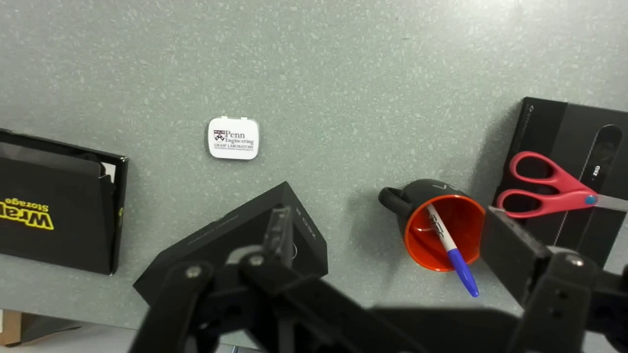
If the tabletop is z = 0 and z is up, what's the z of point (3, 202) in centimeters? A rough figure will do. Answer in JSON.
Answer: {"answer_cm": 5}
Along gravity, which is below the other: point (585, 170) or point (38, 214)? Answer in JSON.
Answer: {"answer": "point (38, 214)"}
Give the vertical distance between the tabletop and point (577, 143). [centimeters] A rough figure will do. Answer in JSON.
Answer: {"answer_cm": 8}
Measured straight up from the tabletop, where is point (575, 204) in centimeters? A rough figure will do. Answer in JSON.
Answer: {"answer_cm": 9}
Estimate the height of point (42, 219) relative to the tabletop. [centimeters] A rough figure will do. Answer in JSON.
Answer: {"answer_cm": 4}
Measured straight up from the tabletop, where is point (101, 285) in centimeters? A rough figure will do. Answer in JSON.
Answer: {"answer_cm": 0}
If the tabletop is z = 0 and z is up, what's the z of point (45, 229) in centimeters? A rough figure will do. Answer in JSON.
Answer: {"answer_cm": 4}
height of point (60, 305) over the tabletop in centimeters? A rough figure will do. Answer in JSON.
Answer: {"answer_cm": 0}
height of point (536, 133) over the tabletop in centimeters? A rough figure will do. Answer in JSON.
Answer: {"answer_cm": 4}
